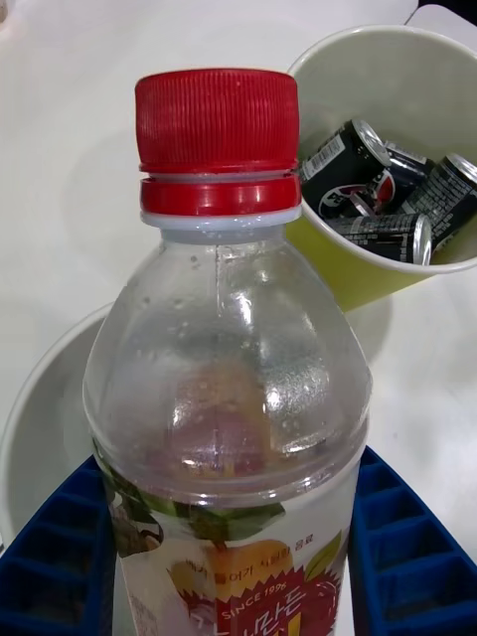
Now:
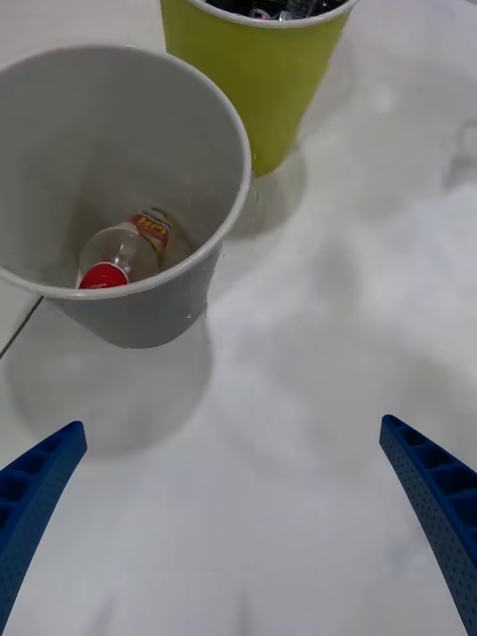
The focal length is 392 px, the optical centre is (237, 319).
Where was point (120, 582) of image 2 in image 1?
out of view
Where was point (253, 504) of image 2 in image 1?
out of view
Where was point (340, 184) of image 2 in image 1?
[424, 333]
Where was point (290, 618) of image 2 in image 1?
out of view
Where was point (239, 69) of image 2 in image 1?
[353, 275]
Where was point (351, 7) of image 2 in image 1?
out of view
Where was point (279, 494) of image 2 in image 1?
out of view
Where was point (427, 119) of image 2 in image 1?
out of view
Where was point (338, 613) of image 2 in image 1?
out of view
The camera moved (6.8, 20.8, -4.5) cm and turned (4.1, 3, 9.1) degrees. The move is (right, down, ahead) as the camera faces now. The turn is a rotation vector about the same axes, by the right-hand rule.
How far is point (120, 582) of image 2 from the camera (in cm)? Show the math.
Same point in image 1: out of view, so can't triangulate
Depth ≈ 37.7 cm
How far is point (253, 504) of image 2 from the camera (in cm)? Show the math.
Same point in image 1: out of view, so can't triangulate
Depth ≈ 40.9 cm
